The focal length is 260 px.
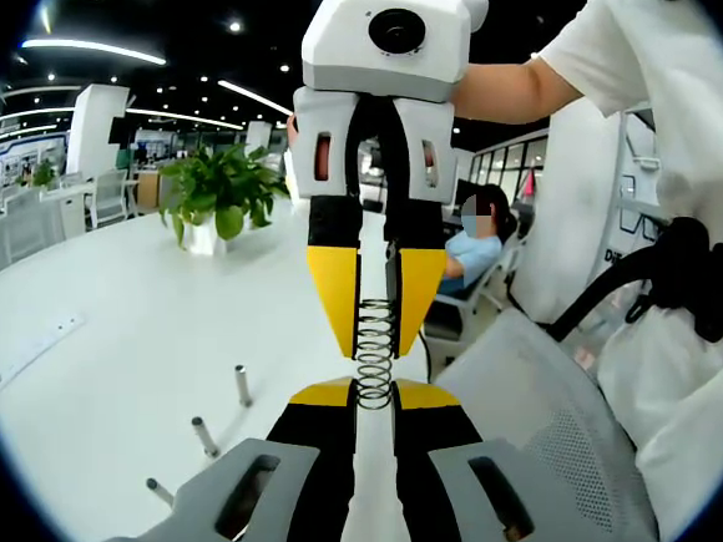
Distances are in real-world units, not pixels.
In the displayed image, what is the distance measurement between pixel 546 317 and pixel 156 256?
9.218 ft

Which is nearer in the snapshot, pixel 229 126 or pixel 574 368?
pixel 574 368

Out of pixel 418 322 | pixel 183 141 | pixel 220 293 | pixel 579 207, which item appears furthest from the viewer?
pixel 183 141

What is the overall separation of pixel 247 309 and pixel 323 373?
19.6 centimetres

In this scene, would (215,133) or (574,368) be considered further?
(215,133)

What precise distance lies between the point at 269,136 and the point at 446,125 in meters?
6.480

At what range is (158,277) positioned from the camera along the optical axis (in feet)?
1.518

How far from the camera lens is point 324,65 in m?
0.087

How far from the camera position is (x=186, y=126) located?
4.636 m

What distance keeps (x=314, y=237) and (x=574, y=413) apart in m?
0.259

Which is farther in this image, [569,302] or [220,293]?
[569,302]

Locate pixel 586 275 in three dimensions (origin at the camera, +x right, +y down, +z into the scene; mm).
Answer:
(1852, 50, 1599)

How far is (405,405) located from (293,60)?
4.898 m

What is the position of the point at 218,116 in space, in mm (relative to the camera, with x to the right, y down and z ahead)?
(-3512, -3737, 4952)

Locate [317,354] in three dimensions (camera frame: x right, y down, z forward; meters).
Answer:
(-0.066, 0.124, 0.375)

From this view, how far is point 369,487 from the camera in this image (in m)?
0.191

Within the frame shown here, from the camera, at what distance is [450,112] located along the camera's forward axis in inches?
4.46

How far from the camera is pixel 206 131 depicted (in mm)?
4951

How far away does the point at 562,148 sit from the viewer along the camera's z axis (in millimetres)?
1931

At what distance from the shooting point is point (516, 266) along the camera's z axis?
2494mm

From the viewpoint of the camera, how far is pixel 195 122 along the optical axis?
4.706m

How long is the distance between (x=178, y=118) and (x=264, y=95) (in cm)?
230.1

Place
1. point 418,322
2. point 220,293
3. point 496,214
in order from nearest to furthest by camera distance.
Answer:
point 418,322, point 220,293, point 496,214
